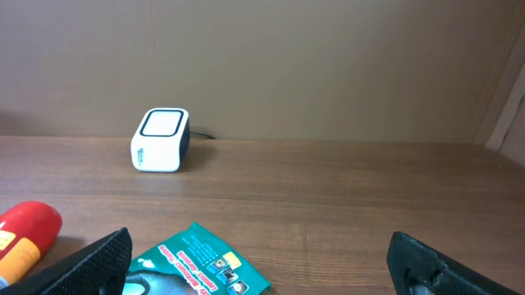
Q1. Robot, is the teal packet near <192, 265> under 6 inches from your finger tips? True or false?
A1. False.

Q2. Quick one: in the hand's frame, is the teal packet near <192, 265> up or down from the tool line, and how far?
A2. 6.4 inches down.

